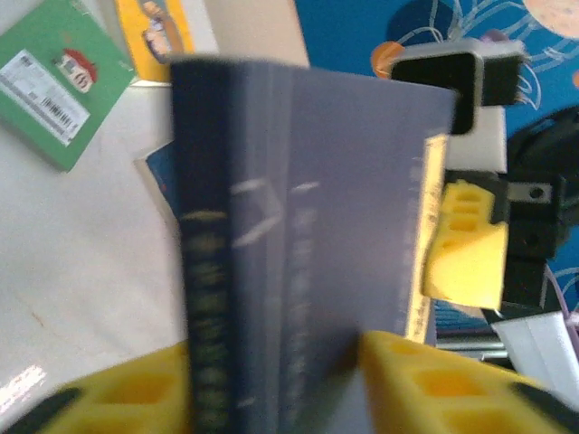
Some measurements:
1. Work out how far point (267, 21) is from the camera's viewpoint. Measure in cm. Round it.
62 cm
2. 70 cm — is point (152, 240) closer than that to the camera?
yes
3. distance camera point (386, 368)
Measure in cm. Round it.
7 cm
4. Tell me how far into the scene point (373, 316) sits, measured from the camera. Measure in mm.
95 mm
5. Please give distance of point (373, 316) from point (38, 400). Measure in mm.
274 mm
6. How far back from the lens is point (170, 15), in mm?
454 mm
